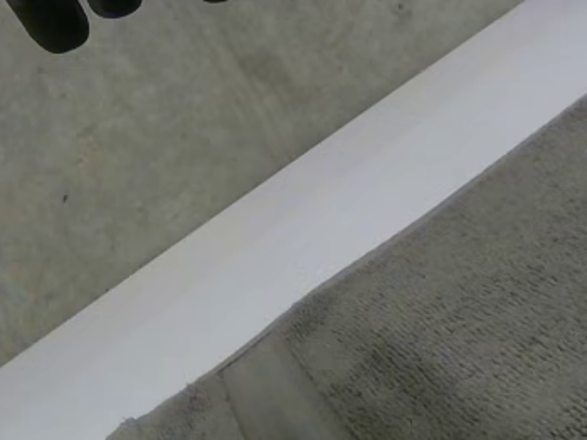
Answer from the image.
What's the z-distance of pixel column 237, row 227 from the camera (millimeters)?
606 millimeters
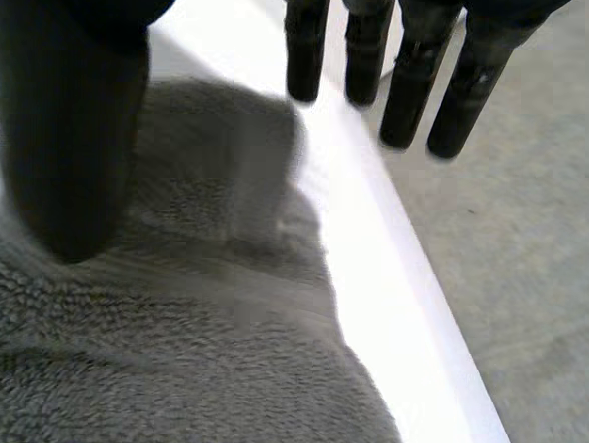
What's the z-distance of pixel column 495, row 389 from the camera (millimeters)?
557 millimeters
